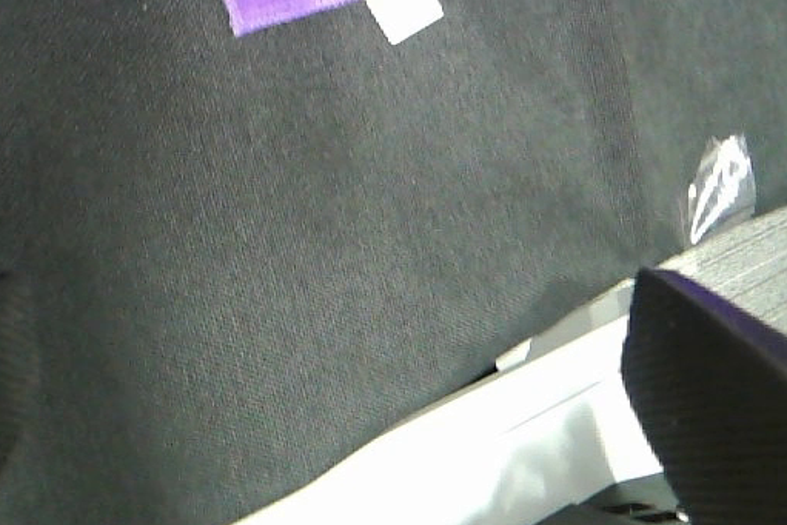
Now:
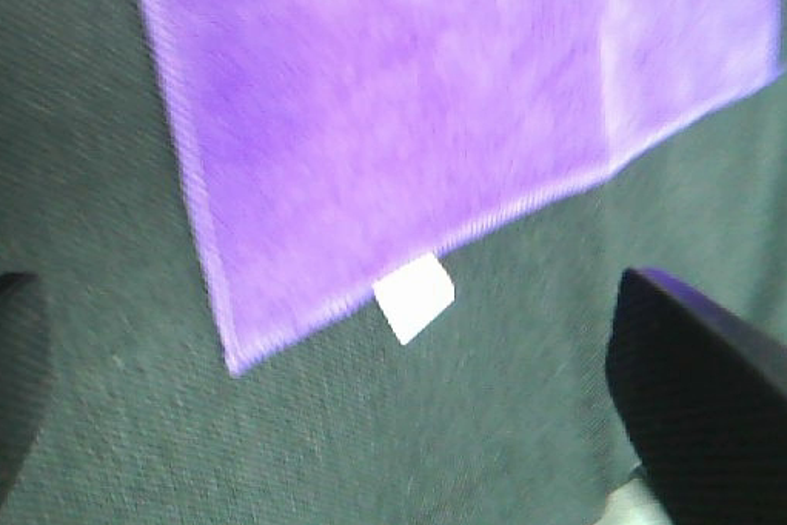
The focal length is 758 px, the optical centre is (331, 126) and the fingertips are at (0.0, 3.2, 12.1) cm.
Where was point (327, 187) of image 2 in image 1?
out of view
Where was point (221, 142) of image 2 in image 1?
out of view
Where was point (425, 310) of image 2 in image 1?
[415, 21]
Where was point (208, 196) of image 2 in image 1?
out of view
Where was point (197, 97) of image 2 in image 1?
out of view
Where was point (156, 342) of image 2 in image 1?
out of view
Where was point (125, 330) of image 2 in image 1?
out of view
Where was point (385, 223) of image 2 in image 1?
out of view
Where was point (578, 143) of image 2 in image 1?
out of view
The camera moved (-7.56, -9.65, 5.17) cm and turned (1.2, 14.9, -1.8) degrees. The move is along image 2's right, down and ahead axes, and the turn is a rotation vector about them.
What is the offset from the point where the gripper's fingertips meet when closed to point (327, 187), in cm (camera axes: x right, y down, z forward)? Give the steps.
In image 1: out of view, so can't triangulate
Depth ~ 22.0 cm
Right of the camera = (x - centre x) * depth / focal length = (327 - 331) * 22.0 / 758 = -0.1 cm
Down from the camera = (y - centre y) * depth / focal length = (187 - 126) * 22.0 / 758 = 1.8 cm
Offset = (right, down, depth) - fingertips = (-0.1, 1.8, 22.0) - (0.0, 3.2, 12.1) = (-0.1, -1.4, 9.9) cm
Between the fingers? no
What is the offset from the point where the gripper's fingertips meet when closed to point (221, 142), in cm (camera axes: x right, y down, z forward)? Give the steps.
In image 1: out of view, so can't triangulate
Depth ~ 19.5 cm
Right of the camera = (x - centre x) * depth / focal length = (221 - 331) * 19.5 / 758 = -2.8 cm
Down from the camera = (y - centre y) * depth / focal length = (142 - 126) * 19.5 / 758 = 0.4 cm
Offset = (right, down, depth) - fingertips = (-2.8, 0.4, 19.5) - (0.0, 3.2, 12.1) = (-2.8, -2.8, 7.4) cm
Between the fingers? no
